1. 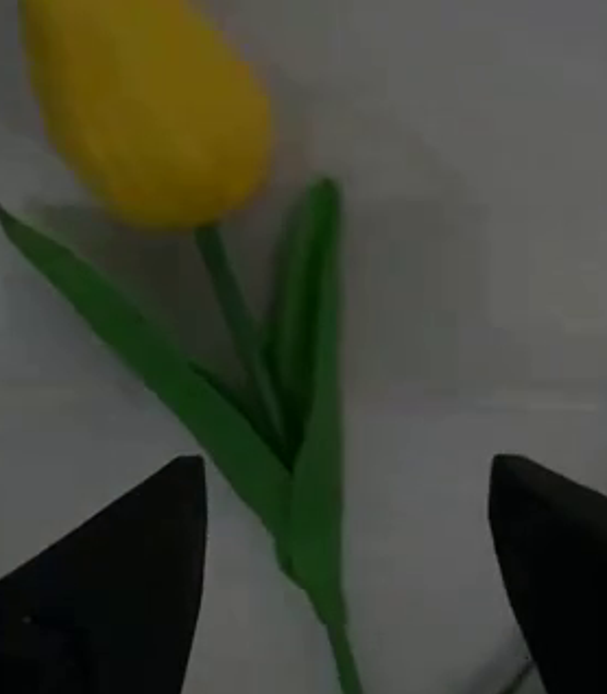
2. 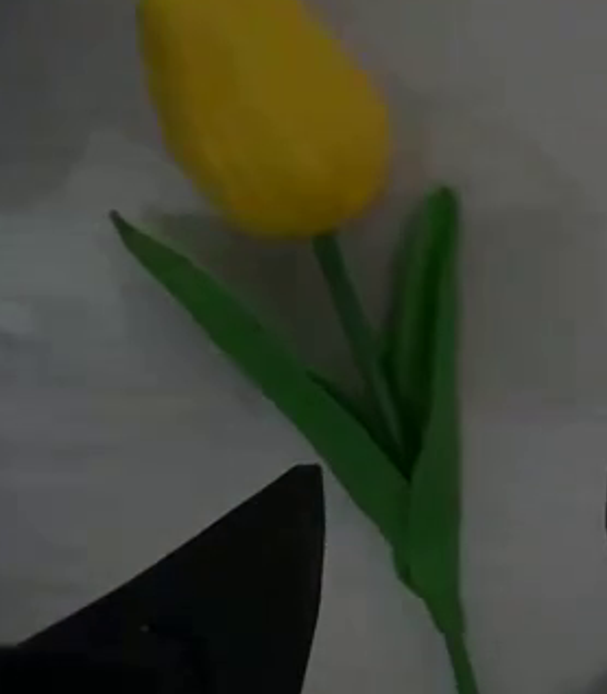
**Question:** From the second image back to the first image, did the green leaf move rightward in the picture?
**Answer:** no

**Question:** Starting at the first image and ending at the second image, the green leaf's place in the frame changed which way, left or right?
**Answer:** right

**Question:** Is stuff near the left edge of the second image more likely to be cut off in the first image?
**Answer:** yes

